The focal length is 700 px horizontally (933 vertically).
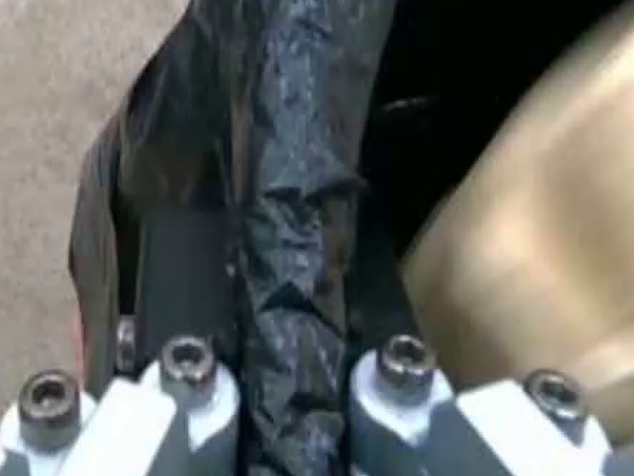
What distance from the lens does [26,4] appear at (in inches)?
20.74

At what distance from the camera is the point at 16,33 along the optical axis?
51.3cm

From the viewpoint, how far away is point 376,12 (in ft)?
0.368

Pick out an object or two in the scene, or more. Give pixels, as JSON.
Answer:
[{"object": "black bag", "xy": [302, 43]}]

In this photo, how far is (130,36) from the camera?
55.0 centimetres

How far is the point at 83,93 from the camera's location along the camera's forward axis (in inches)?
20.19

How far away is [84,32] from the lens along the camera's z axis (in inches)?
21.10

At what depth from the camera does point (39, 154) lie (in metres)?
0.480
